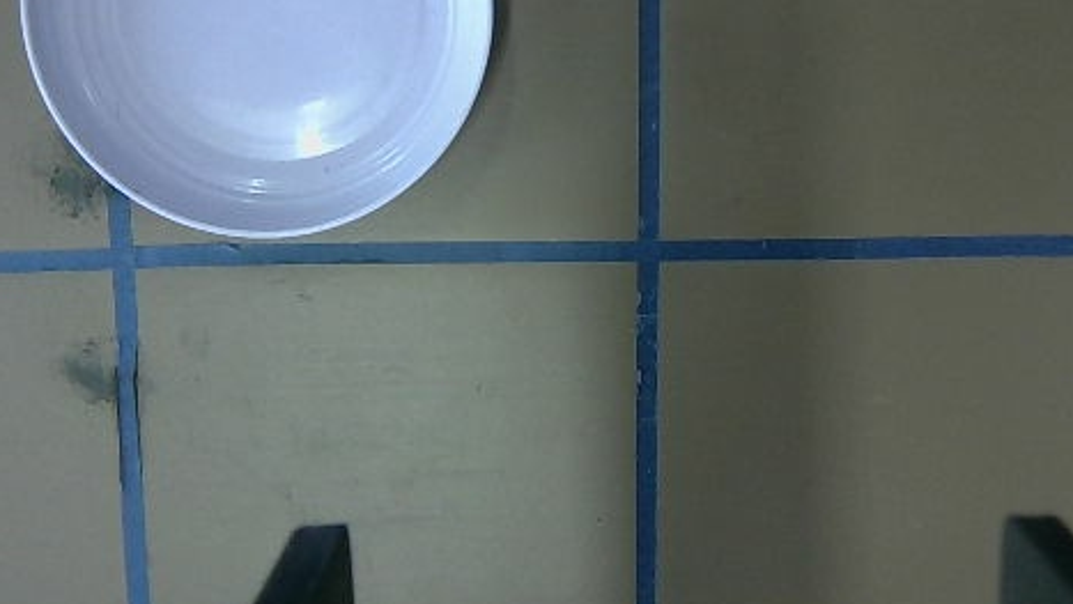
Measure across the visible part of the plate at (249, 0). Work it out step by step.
Physical size ≈ 19.8 cm
Endpoints: (21, 0), (490, 0)
Size in pixels = 490 - 21 = 469 px
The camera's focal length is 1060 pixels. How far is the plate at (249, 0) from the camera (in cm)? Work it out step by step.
Distance from the camera = focal length * physical size / size in pixels = 1060 * 19.8 / 469 = 44.8 cm
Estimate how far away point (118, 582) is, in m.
0.501
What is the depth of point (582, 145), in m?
0.486
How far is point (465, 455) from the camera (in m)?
0.499
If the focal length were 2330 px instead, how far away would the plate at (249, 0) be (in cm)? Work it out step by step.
Distance from the camera = focal length * physical size / size in pixels = 2330 * 19.8 / 469 = 98.4 cm
